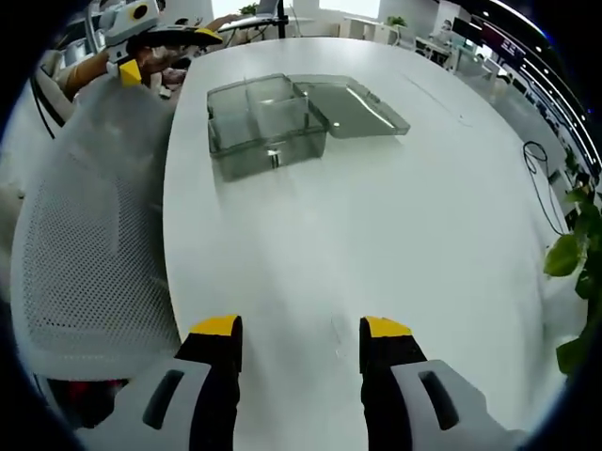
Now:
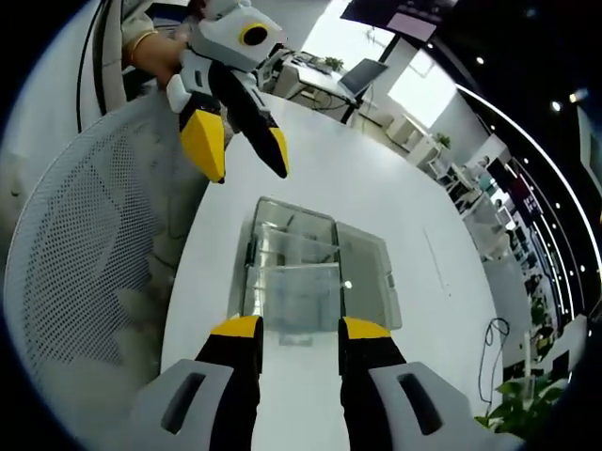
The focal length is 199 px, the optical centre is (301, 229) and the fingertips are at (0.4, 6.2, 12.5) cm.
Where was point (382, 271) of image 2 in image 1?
[360, 95]
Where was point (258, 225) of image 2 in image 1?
[215, 115]
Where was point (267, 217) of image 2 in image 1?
[221, 104]
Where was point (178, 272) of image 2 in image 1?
[163, 202]
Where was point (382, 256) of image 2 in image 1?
[354, 86]
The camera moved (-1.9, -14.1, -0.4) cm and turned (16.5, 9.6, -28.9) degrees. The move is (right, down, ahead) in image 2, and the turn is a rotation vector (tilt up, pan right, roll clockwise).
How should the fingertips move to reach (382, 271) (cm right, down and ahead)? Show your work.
Same point in image 1: (360, 95)
Lens distortion: too large to triangulate
Estimated depth ≈ 30.5 cm
Right of the camera ≈ 13.3 cm
Down from the camera ≈ 6.8 cm
From the fingertips = (right, down, depth) - fingertips = (13.3, 6.8, 30.5) - (0.4, 6.2, 12.5) = (12.9, 0.6, 18.0) cm
Between the fingers? no
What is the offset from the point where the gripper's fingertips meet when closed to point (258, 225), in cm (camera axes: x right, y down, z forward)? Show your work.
Same point in image 1: (215, 115)
Lens distortion: too large to triangulate
Estimated depth ≈ 22.8 cm
Right of the camera ≈ -5.0 cm
Down from the camera ≈ -0.6 cm
From the fingertips = (right, down, depth) - fingertips = (-5.0, -0.6, 22.8) - (0.4, 6.2, 12.5) = (-5.4, -6.8, 10.3) cm
Between the fingers? no
